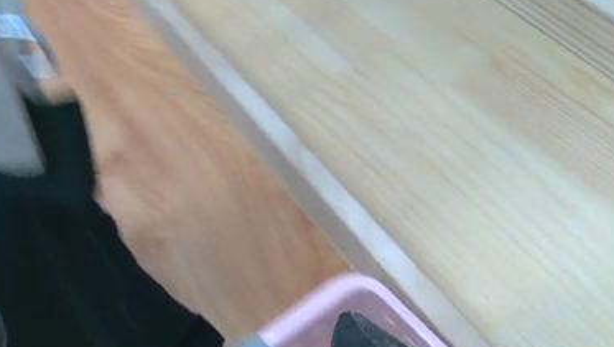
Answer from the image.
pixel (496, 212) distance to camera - 47.4 centimetres.
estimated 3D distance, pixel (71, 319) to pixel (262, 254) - 19.0 centimetres.
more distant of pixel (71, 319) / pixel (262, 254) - Pixel (262, 254).
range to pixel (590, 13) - 51.1 centimetres.
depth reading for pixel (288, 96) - 55.9 centimetres.
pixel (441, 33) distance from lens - 57.4 centimetres.
